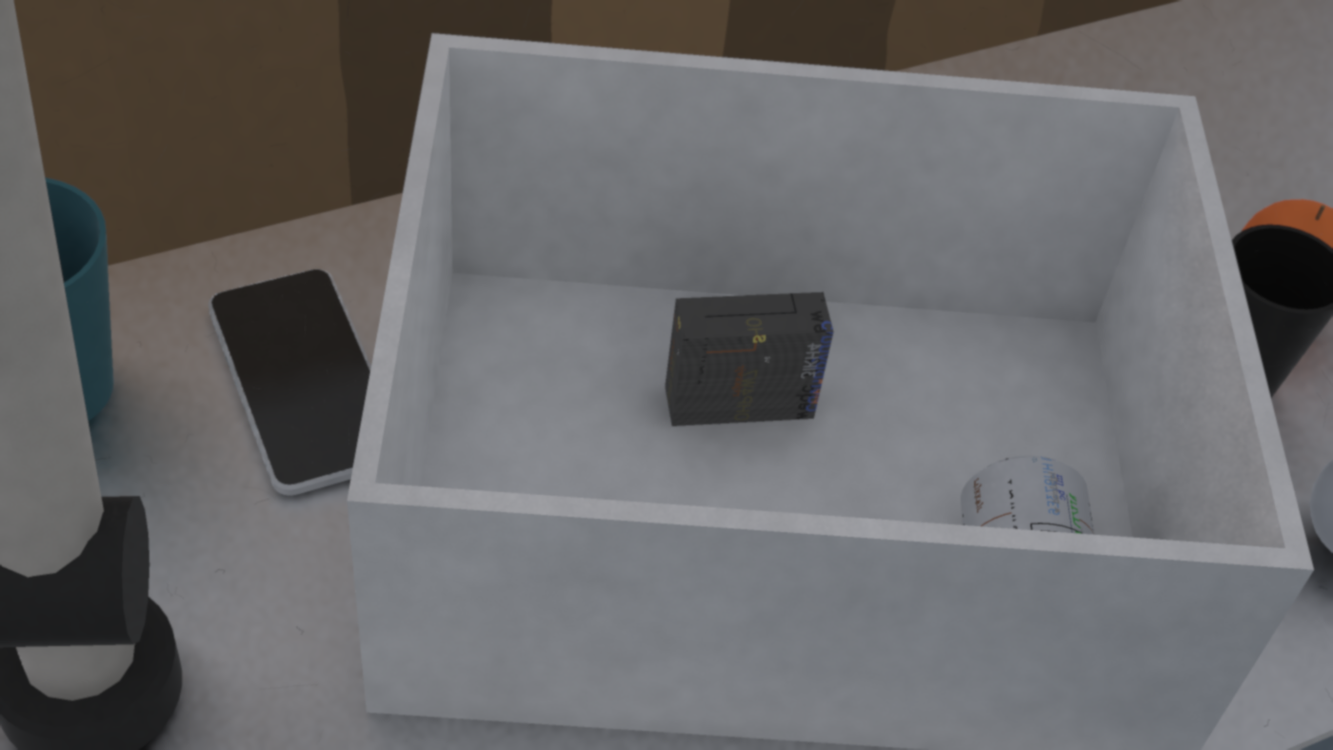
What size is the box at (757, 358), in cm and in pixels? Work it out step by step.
Physical size ≈ 8.5 cm
Opposite edges: (667, 362), (827, 355)
Size in pixels = √((827 − 667)² + (362 − 355)²) = 160 px
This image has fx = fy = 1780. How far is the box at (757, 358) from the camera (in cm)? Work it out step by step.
Depth = focal length × physical size / size in pixels = 1780 × 8.5 / 160 = 94.6 cm
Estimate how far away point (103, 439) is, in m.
0.94
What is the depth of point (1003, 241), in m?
1.01
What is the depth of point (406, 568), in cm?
76.0
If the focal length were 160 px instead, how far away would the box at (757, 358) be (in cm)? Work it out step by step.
Depth = focal length × physical size / size in pixels = 160 × 8.5 / 160 = 8.5 cm
